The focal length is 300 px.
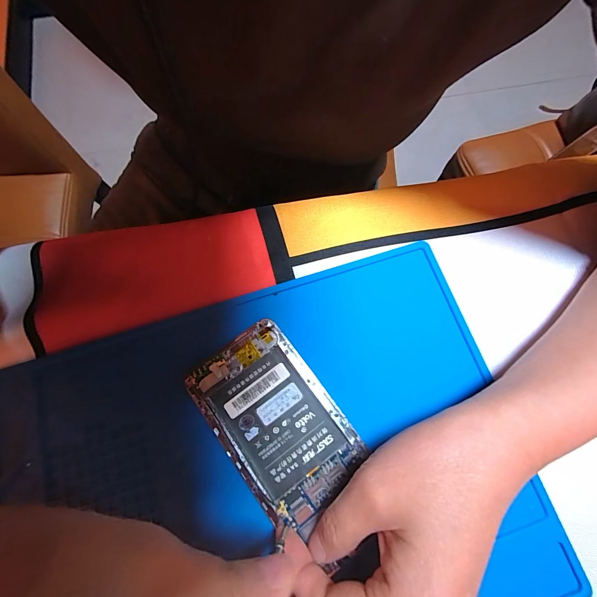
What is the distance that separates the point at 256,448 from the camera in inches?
7.08

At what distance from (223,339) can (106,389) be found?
0.083 m

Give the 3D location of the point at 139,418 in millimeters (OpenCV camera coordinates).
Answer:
(-102, 77, 187)

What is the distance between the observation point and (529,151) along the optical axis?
2.044 feet

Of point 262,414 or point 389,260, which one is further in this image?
point 389,260

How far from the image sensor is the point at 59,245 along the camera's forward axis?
224 millimetres

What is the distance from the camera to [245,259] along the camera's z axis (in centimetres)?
22.1

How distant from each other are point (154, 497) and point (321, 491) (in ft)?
0.327

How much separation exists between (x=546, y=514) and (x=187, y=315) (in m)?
0.254

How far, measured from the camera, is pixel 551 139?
2.040ft

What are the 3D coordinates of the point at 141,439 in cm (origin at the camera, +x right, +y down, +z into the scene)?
(-9.9, 8.9, 18.4)

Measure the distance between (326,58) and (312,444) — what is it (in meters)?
0.225

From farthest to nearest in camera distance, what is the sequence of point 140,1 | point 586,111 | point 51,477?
point 586,111
point 51,477
point 140,1

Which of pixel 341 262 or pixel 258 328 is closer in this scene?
pixel 258 328

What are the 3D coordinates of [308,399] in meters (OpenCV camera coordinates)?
(0.006, 0.064, 0.188)

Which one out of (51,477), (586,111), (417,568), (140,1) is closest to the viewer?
(417,568)

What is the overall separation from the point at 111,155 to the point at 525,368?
1314 millimetres

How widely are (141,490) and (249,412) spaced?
0.256 feet

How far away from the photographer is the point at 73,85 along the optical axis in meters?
0.941

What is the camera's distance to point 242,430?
0.182 metres

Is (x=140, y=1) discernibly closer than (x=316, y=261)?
Yes

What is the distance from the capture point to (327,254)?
0.733 ft

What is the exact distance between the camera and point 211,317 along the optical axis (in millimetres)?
203
